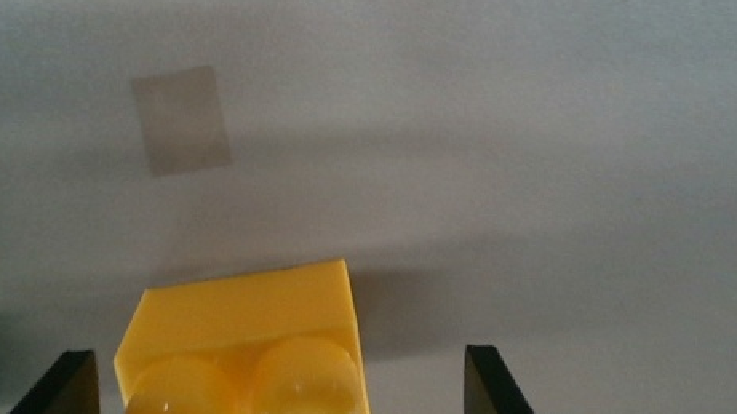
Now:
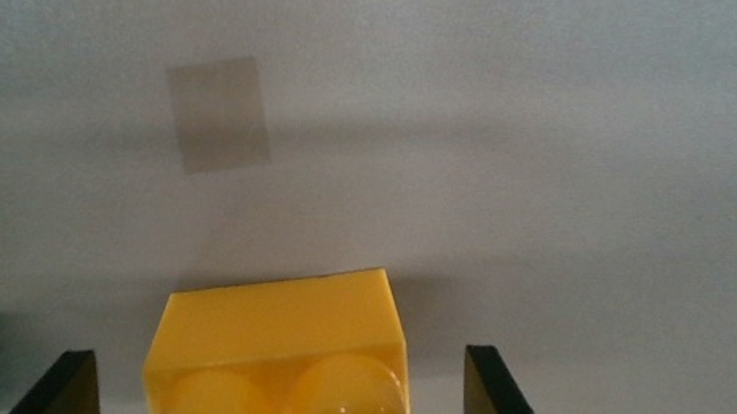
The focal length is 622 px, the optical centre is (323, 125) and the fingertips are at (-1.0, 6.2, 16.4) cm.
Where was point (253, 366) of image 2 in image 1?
[218, 352]
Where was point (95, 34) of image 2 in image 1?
[62, 50]
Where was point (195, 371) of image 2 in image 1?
[164, 358]
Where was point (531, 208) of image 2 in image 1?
[480, 196]
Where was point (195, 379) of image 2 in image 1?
[164, 365]
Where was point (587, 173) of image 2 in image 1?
[530, 161]
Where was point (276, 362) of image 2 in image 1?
[238, 346]
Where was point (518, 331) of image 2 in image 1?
[475, 312]
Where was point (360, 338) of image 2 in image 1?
[317, 321]
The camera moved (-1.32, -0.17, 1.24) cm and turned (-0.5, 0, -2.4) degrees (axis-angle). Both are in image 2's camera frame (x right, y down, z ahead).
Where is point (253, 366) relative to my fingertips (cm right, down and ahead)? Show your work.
Same point in image 1: (218, 352)
Lens distortion: small
Corrected for the turn = (218, 352) rotated by (0.5, 0, 2.4) degrees = (209, 341)
Shift in x = 209 - 253 = -44 px
Pixels from centre = 209 - 323 = -114 px
Depth = (focal length * move right - pixels from centre * move ahead) / shift = (622 * (-1.32) - (-114) * 1.24) / (-44) = (-821.04 - (-141.36)) / (-44) = -679.68 / (-44) = 15.4 cm
Right of the camera = (x - centre x) * depth / focal length = (253 - 323) * 15.4 / 622 = -1.7 cm
Down from the camera = (y - centre y) * depth / focal length = (366 - 125) * 15.4 / 622 = 6.0 cm
Offset = (right, down, depth) - fingertips = (-1.7, 6.0, 15.4) - (-1.0, 6.2, 16.4) = (-0.7, -0.2, -1.0) cm
If I closed now, would that point be between the fingertips? yes
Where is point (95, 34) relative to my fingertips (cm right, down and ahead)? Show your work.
Same point in image 1: (62, 50)
Lens distortion: small
Corrected for the turn = (62, 50) rotated by (0.5, 0, 2.4) degrees = (65, 34)
Shift in x = 65 - 95 = -30 px
Pixels from centre = 65 - 323 = -258 px
Depth = (focal length * move right - pixels from centre * move ahead) / shift = (622 * (-1.32) - (-258) * 1.24) / (-30) = (-821.04 - (-319.92)) / (-30) = -501.12 / (-30) = 16.7 cm
Right of the camera = (x - centre x) * depth / focal length = (95 - 323) * 16.7 / 622 = -6.1 cm
Down from the camera = (y - centre y) * depth / focal length = (34 - 125) * 16.7 / 622 = -2.4 cm
Offset = (right, down, depth) - fingertips = (-6.1, -2.4, 16.7) - (-1.0, 6.2, 16.4) = (-5.1, -8.6, 0.3) cm
If I closed now, would that point be between the fingertips? no
